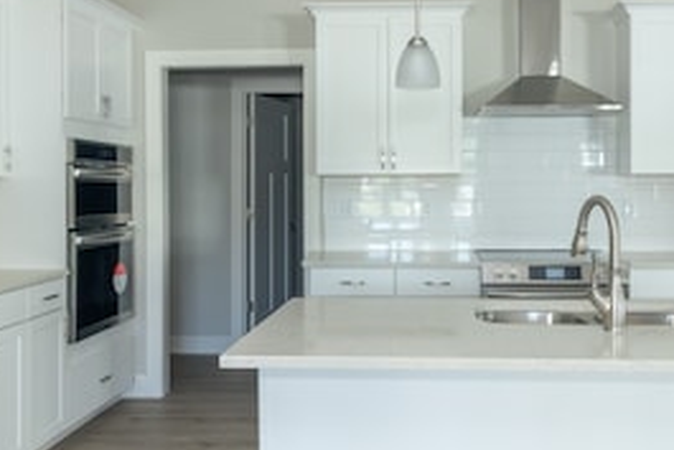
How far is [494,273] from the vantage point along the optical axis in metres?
4.27

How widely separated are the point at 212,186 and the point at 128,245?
5.27 feet

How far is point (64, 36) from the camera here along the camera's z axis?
13.4 feet

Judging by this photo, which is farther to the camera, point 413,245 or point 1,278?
point 413,245

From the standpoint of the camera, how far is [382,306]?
2.67m

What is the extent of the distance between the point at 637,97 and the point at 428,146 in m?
1.17

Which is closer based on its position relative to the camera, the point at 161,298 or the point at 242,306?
the point at 161,298

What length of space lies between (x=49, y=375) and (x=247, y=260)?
246cm

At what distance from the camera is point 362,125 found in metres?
4.56

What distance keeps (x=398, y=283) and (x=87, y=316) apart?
162cm

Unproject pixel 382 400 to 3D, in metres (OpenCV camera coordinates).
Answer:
(0.13, 0.47, 2.24)

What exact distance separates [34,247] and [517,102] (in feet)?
8.35

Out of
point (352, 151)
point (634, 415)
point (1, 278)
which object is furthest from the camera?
point (352, 151)

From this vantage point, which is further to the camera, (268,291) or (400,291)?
(268,291)

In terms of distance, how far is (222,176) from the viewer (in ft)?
20.8

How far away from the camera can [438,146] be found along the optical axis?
14.9ft

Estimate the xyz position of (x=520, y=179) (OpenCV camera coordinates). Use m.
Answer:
(1.10, -0.28, 4.79)

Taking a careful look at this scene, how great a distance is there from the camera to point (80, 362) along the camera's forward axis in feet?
14.2

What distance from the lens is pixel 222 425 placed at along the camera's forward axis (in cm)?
458

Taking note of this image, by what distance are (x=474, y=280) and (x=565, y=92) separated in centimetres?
112

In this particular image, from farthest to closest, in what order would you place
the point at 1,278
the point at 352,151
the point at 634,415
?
the point at 352,151, the point at 1,278, the point at 634,415

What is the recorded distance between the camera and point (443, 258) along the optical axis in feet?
15.3

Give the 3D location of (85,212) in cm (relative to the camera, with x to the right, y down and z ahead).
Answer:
(-128, -7, 429)
